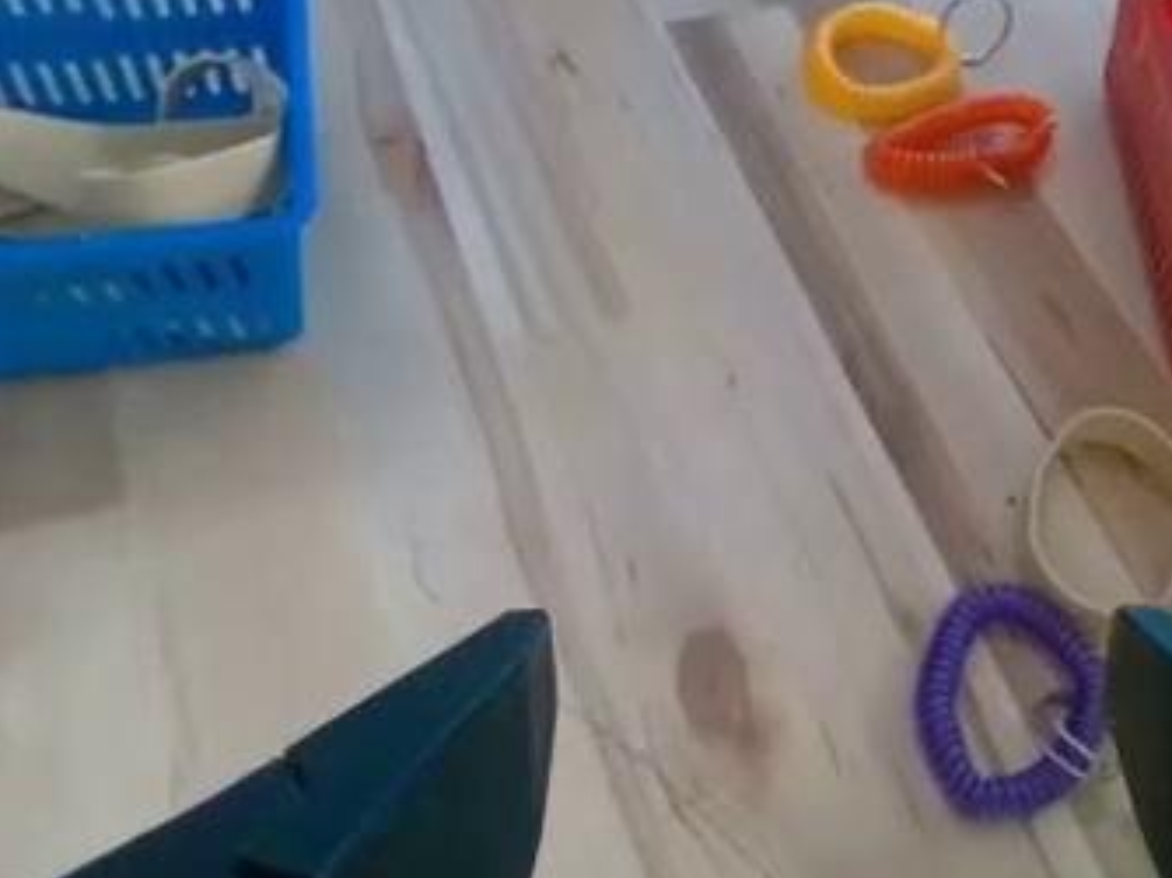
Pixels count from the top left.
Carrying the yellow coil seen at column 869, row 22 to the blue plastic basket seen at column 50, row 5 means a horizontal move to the left in the frame.
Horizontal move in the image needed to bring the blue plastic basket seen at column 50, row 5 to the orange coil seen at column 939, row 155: right.
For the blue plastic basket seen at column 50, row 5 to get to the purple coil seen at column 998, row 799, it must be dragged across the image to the right.
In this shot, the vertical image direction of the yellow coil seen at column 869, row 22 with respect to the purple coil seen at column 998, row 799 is up.
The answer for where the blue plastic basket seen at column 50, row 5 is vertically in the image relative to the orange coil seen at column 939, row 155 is up.
